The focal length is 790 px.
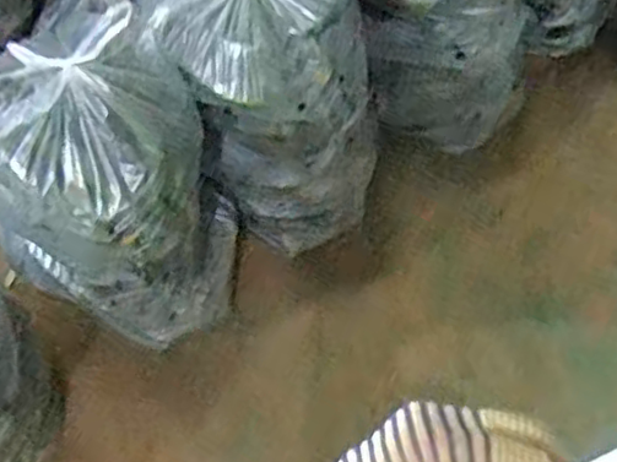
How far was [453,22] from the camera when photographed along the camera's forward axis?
4.254 feet

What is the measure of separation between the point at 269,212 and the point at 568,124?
630 mm

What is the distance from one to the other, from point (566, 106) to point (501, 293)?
16.61 inches

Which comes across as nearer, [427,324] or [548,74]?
[427,324]

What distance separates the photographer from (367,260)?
1470mm

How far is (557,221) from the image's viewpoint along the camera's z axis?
4.954 feet

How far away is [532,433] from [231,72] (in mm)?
868

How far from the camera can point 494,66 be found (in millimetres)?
1411

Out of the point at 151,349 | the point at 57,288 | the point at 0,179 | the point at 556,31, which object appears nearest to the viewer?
the point at 0,179

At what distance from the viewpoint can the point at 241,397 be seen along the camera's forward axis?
4.605 ft

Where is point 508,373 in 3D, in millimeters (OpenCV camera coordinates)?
(338, 241, 1372)

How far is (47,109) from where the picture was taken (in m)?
1.082

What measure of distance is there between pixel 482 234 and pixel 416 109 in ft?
0.878

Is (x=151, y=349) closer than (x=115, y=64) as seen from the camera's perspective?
No

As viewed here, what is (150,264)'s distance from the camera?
3.848ft

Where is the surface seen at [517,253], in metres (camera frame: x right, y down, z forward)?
(0.382, 0.040, 1.483)

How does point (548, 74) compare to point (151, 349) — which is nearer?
point (151, 349)

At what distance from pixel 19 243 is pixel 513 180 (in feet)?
2.979

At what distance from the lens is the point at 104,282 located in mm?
1176

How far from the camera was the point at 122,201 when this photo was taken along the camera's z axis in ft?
3.501

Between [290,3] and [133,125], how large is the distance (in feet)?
0.945

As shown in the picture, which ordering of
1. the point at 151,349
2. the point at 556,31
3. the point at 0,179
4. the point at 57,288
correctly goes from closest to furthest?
the point at 0,179
the point at 57,288
the point at 151,349
the point at 556,31

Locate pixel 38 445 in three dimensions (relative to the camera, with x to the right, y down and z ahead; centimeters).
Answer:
(-47.6, 37.9, 138.5)
